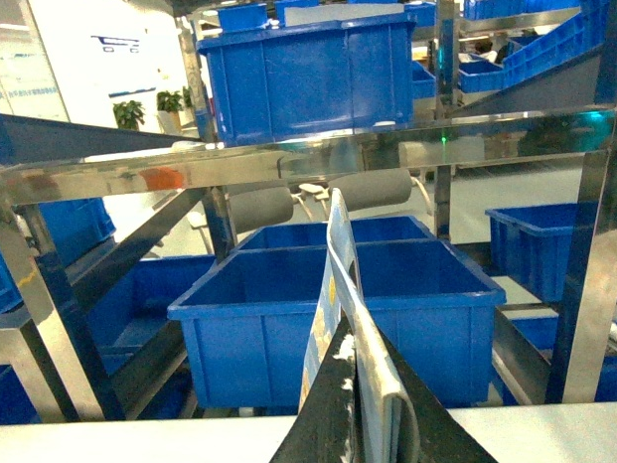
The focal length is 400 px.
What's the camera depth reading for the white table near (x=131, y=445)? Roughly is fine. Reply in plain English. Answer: The camera is 50 centimetres from the white table near (x=131, y=445).
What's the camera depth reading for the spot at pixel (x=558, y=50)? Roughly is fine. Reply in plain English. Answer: The camera is 73 centimetres from the spot at pixel (x=558, y=50).
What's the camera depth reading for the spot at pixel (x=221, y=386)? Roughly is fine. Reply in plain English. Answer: The camera is 59 centimetres from the spot at pixel (x=221, y=386).
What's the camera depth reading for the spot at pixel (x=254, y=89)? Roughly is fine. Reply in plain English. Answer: The camera is 66 centimetres from the spot at pixel (x=254, y=89).
